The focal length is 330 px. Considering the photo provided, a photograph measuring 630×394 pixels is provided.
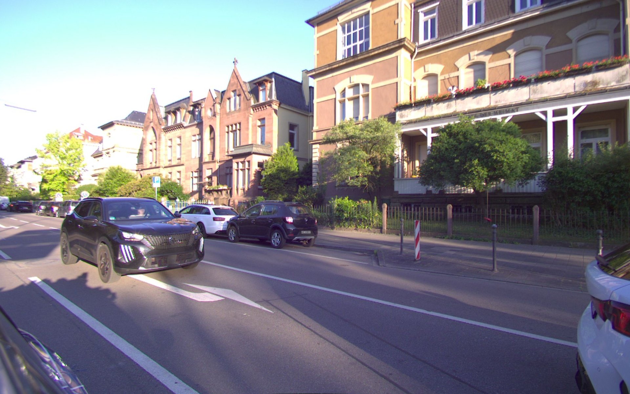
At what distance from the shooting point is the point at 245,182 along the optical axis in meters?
27.9

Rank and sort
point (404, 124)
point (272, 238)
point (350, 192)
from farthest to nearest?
1. point (350, 192)
2. point (404, 124)
3. point (272, 238)

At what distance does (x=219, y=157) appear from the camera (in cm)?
3361

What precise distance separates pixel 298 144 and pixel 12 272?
85.5 feet

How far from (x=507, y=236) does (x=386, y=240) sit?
14.2 feet

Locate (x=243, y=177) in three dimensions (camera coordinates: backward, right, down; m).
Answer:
(-29.36, -5.93, -1.64)

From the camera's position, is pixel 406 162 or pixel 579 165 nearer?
pixel 579 165

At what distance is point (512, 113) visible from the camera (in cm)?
1523

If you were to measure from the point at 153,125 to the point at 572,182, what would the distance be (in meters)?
44.5

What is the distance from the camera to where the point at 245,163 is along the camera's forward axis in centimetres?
2796

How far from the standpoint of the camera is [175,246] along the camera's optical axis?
6.19m

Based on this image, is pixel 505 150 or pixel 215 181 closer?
pixel 505 150

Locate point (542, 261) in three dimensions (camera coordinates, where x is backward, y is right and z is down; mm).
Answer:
(-8531, 6060, 1660)

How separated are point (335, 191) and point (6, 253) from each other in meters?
17.1

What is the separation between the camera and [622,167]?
1039 centimetres

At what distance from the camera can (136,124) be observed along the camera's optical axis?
55957 millimetres

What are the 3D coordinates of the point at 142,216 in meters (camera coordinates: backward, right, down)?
(-7.79, -3.98, 0.49)

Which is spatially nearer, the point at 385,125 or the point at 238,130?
the point at 385,125

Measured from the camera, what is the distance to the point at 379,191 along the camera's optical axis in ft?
66.9

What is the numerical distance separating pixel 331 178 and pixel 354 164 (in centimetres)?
708

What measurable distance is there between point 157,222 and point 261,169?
2175 centimetres

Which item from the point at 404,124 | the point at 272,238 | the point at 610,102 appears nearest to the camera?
the point at 272,238

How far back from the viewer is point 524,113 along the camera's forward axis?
1493cm
